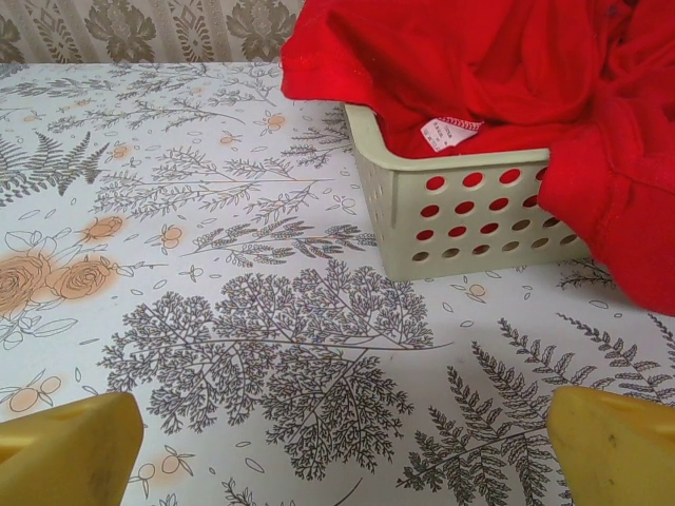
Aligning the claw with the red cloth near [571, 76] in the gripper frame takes 152 mm to the right and 64 mm up.
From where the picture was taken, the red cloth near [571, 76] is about 267 mm away.
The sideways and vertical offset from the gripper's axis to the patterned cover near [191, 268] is 82 mm to the left and 32 mm down.
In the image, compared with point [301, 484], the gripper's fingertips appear higher.
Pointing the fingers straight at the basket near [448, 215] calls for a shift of 45 mm to the right and 12 mm up.
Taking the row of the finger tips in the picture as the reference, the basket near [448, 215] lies above it.
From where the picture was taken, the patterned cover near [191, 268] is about 226 mm away.
